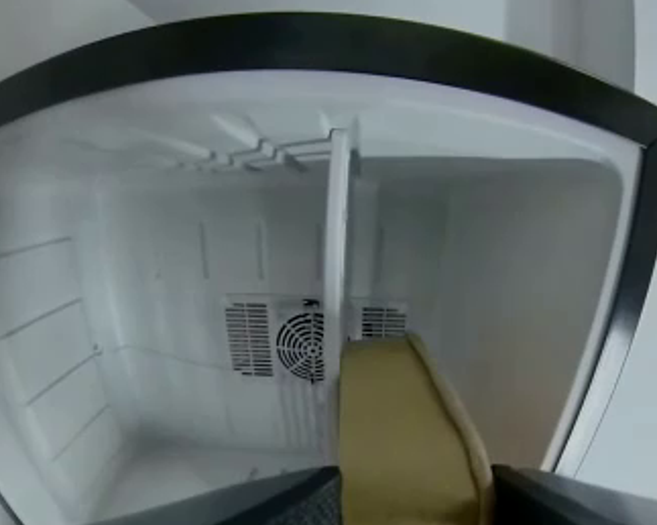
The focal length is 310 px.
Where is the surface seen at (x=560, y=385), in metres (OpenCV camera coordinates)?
(0.108, 0.056, 0.109)

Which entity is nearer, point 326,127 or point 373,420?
point 373,420

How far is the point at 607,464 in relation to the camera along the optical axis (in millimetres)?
384

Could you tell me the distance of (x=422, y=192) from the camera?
0.294 m

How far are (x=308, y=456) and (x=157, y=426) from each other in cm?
21.3

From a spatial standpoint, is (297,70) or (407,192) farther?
(407,192)

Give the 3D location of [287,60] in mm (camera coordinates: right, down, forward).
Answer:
(-15, -63, 92)

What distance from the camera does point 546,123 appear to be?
0.087 metres

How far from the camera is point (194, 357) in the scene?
34.9 cm

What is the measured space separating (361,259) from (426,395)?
0.223 m

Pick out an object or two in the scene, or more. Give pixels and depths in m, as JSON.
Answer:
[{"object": "tan container", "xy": [401, 458], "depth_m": 0.081}]

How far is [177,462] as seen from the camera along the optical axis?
1.161 ft

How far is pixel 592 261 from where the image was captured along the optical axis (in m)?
0.100

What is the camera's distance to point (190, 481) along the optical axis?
328 millimetres

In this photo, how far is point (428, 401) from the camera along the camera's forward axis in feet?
0.316

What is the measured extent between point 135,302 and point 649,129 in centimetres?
44.9

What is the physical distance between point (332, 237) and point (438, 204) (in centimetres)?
19.0

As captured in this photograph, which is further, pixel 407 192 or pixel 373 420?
pixel 407 192
